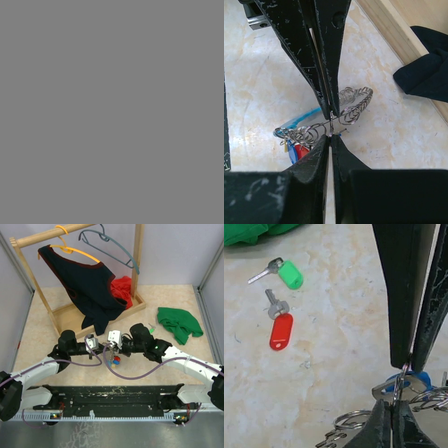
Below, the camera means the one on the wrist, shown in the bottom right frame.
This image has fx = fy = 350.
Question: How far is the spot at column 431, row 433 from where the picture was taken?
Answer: 15.8 cm

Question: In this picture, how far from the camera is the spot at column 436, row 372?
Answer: 31.7 cm

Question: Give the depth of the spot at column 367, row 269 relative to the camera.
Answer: 42.3 cm

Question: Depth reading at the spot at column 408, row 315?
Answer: 12.7 cm

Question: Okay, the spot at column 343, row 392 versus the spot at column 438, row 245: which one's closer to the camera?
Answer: The spot at column 438, row 245

